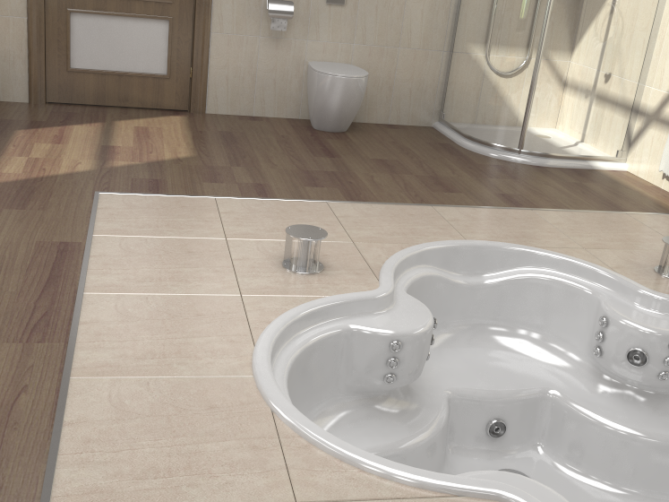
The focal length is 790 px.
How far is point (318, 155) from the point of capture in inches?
170

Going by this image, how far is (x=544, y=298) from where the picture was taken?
3204mm

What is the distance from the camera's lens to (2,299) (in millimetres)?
2318

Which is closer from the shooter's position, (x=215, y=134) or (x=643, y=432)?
(x=643, y=432)

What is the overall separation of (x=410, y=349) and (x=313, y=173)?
160cm

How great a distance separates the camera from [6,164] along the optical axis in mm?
3542

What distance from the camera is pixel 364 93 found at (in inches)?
187

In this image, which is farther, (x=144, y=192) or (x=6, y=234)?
(x=144, y=192)

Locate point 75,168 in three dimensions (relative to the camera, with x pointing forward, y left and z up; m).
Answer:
(3.61, 1.19, 0.38)

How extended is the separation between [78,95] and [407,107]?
211 centimetres

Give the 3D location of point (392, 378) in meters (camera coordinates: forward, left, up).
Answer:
(2.60, -0.19, -0.41)

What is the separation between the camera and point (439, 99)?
5310mm

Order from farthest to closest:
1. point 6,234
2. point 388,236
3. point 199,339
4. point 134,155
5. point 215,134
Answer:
point 215,134 > point 134,155 > point 388,236 > point 6,234 > point 199,339

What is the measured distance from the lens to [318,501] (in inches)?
65.3

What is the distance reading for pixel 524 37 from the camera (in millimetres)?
4495

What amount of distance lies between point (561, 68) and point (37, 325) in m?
3.35

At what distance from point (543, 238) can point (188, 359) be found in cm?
186

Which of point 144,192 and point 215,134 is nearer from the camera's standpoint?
point 144,192

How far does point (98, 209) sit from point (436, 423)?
5.07 feet

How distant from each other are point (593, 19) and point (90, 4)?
2.88 m

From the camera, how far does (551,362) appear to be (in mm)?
3186

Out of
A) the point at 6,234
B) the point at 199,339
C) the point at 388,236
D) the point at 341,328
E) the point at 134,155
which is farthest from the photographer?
the point at 134,155

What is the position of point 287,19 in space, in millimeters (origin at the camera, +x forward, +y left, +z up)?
(4888, 289, 1435)
